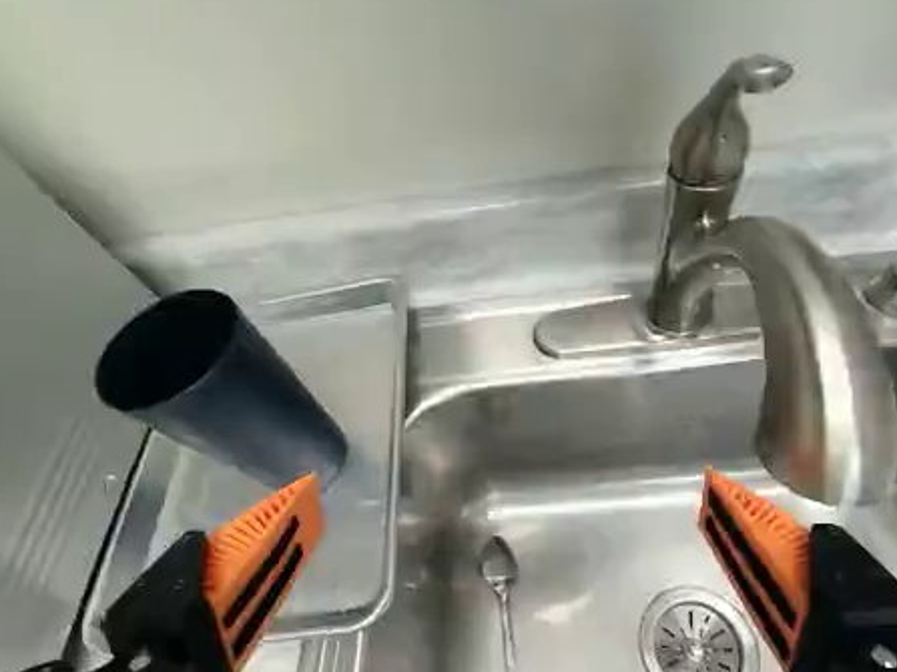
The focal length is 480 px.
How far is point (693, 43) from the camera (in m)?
0.35
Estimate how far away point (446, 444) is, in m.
0.47
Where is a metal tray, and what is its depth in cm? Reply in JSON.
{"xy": [342, 336], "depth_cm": 48.9}
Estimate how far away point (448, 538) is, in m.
0.52
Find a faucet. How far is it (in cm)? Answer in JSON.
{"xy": [829, 410], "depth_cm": 18.1}
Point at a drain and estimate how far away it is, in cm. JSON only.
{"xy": [699, 650], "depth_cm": 48.5}
